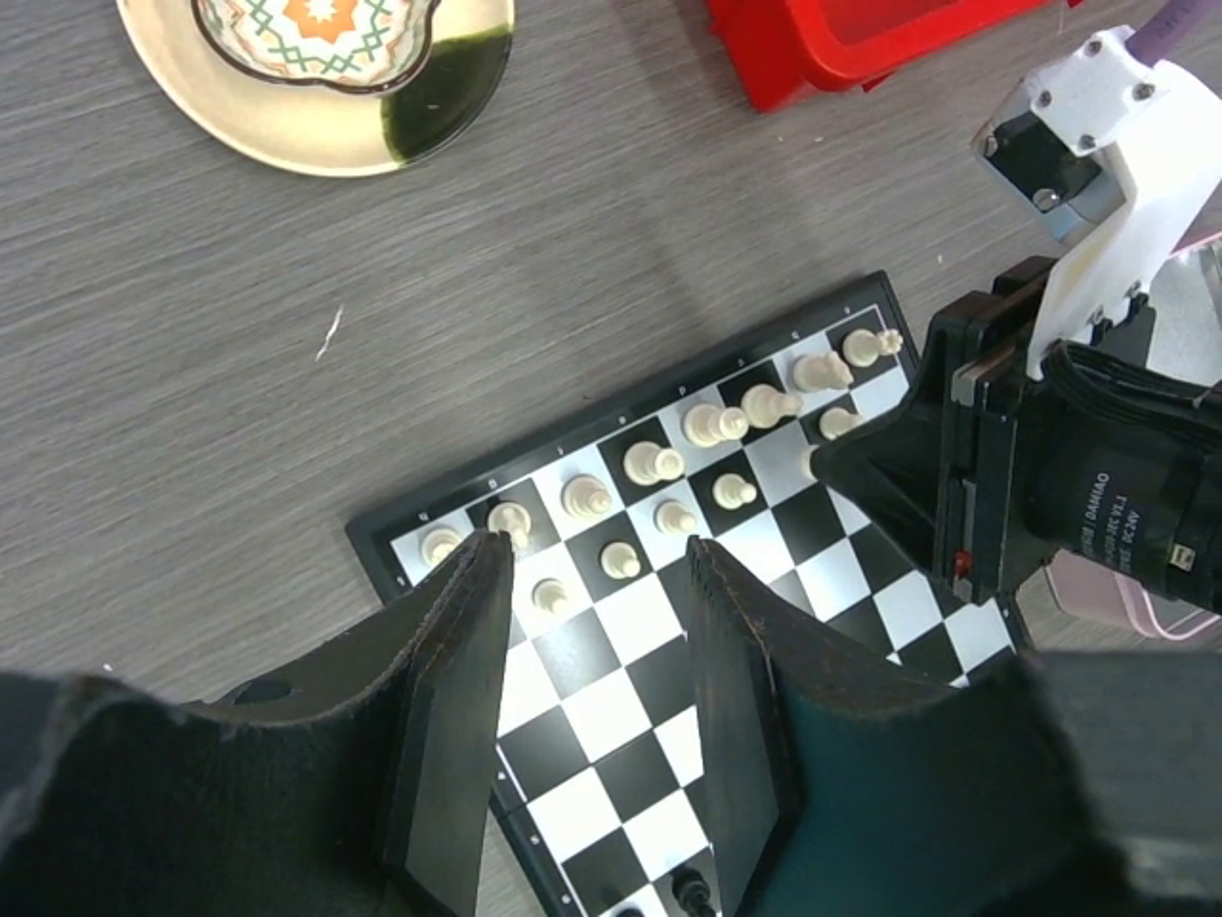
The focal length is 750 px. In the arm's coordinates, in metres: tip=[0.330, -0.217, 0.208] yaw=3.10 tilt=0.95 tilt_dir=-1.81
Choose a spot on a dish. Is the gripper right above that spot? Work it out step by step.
Dish: pixel (230, 96)
Where the gripper would land: (496, 523)
Offset right in the picture ≈ -0.106 m
Offset up in the picture ≈ 0.171 m
Picture right, in the arm's axes = (cos(yaw), sin(yaw)) = (cos(3.10), sin(3.10)) = (-0.999, 0.042)
Picture up, in the arm's axes = (-sin(yaw), cos(yaw)) = (-0.042, -0.999)
Move = offset right * picture right + offset up * picture up = -0.106 * (-0.999, 0.042) + 0.171 * (-0.042, -0.999) = (0.099, -0.175) m
New position = tip + move = (0.330, -0.217) + (0.099, -0.175) = (0.429, -0.392) m
Distance to move = sqrt(0.099^2 + (-0.175)^2) = 0.201 m
Lined up (within 0.02 m)? 0.201 >= 0.02, so no
